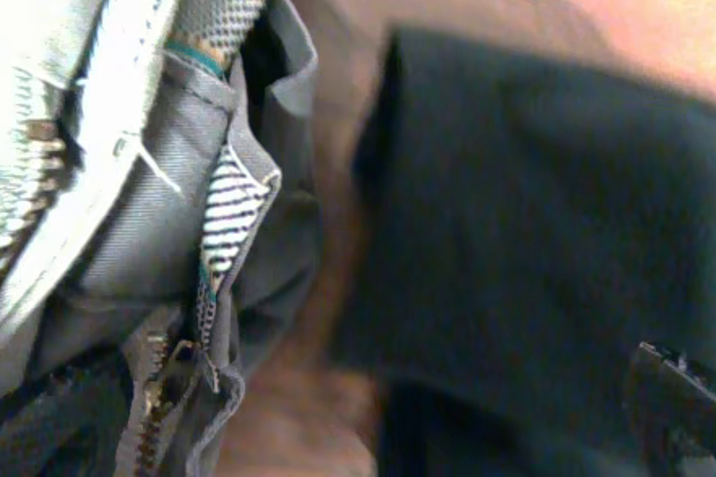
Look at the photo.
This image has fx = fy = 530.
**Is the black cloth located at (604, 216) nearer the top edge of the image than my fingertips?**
yes

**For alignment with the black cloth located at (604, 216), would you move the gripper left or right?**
right

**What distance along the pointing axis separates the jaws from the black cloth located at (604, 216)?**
2.0 inches

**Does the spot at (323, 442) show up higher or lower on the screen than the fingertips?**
lower

